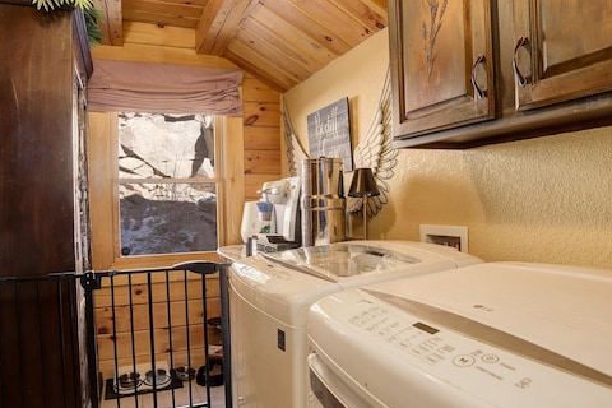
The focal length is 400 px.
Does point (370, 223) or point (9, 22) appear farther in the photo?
point (370, 223)

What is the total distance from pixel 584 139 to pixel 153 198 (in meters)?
2.70

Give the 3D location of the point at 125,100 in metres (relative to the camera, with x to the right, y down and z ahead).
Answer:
(-1.30, -0.75, 2.79)

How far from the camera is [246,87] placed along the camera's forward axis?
10.5 feet

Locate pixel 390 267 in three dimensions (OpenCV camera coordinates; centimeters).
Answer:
(24, 18, 116)

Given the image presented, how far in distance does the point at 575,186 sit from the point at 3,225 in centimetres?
202

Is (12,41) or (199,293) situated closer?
(12,41)

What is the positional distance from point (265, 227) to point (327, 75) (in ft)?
3.37

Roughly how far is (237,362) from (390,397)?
93cm

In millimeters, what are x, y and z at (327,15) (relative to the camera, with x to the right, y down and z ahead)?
(104, -977, 2104)

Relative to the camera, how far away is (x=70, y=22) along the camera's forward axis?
1.65 metres

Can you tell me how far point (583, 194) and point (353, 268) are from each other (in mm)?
667

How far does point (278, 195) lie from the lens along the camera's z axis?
2253mm

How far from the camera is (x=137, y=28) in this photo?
2.85 m

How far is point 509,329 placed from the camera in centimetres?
64

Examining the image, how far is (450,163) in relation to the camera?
1611 millimetres

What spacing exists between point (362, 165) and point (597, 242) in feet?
3.97

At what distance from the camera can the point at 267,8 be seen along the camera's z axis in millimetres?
2299

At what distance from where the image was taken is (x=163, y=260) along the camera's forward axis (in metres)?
2.98

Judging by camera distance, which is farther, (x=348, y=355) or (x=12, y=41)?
(x=12, y=41)

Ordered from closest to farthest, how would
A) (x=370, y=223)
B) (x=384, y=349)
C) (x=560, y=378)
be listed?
(x=560, y=378) → (x=384, y=349) → (x=370, y=223)

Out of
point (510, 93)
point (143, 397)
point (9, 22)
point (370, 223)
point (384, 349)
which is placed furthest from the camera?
point (143, 397)

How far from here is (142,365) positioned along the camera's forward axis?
282cm
